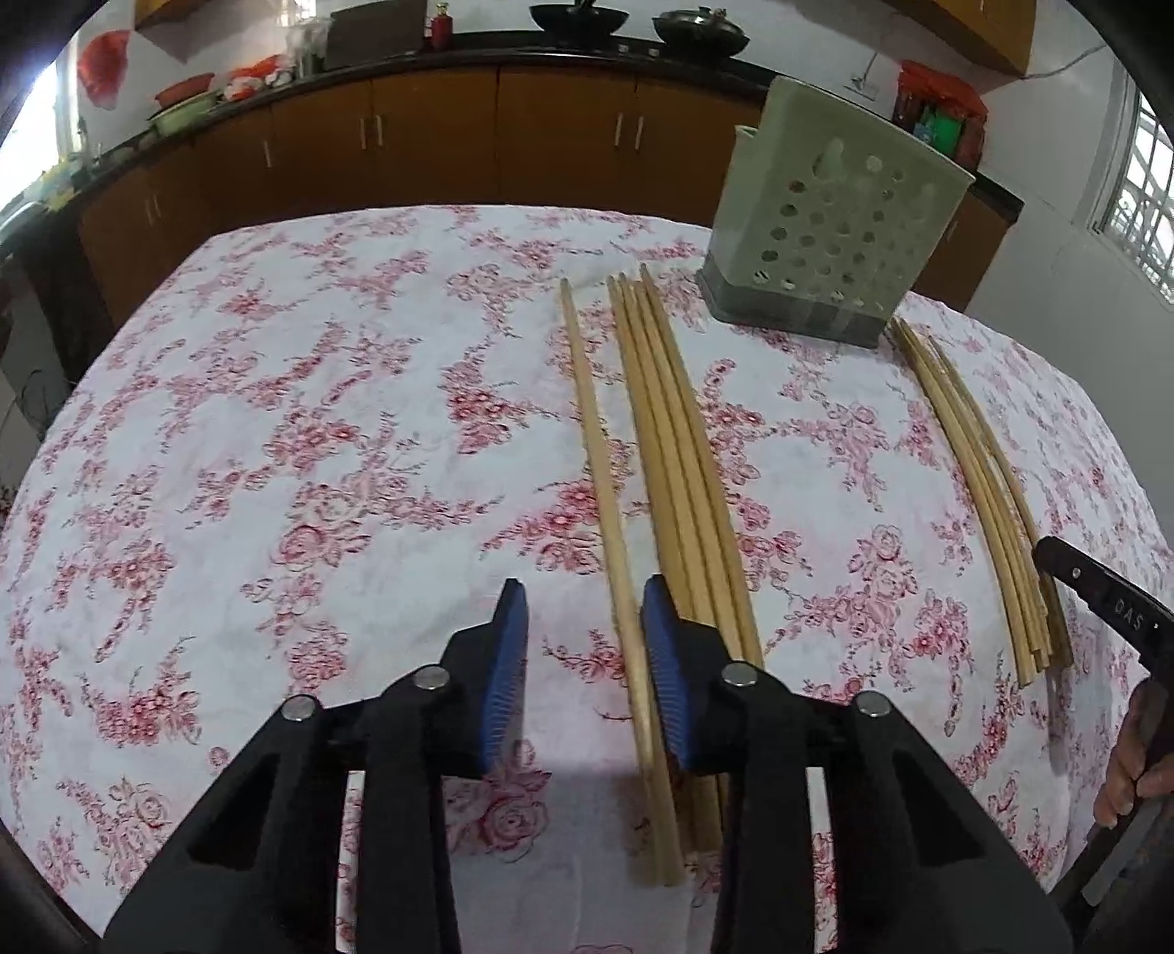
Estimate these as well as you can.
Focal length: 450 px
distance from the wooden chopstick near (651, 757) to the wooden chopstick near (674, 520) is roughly 7.8 centimeters
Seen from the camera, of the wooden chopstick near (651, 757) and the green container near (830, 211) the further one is the green container.
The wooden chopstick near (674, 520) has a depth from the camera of 15.2 centimeters.
